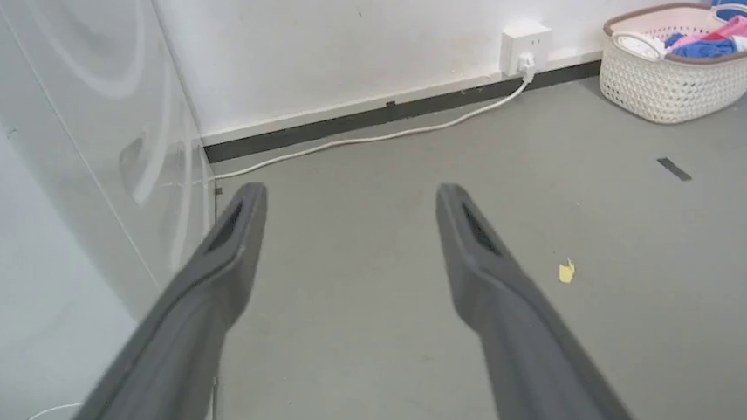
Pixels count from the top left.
Right or left: which way would the perforated basket seen at (672, 88) need to move to be horizontally centred in the frame?
A: left
B: right
Answer: A: left
I need the wall socket at the perforated basket seen at (672, 88). Do I move it left or right in the picture?
A: right
B: left
Answer: A: right
is the wall socket narrow enough for a gripper opening of 260 millimetres?
A: No
B: Yes
Answer: B: Yes
